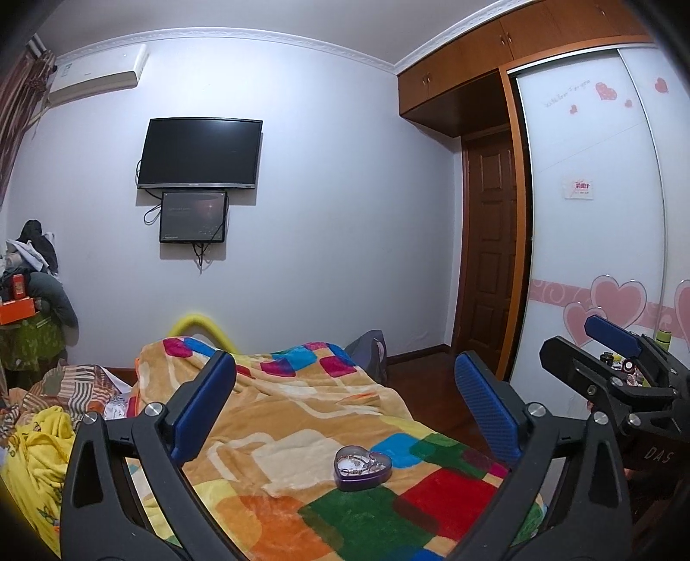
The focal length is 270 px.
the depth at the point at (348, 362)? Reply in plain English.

Around 0.95 m.

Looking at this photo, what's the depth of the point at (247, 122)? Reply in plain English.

Estimated at 1.30 m.

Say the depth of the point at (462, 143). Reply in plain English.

I'd say 2.03 m.

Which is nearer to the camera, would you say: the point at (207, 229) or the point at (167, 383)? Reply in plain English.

The point at (167, 383), by the look of it.

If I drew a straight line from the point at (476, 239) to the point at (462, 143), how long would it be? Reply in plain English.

It comes to 0.90 m.

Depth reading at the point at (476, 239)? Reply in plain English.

Depth: 2.01 m.

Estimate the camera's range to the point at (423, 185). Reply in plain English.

2.01 m or so.

